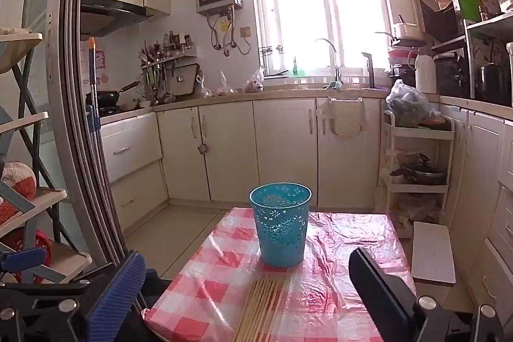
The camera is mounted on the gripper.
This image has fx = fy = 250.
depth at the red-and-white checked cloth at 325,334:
33 cm.
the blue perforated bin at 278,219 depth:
47 cm.
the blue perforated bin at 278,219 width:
11 cm.
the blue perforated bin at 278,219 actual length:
19 cm.
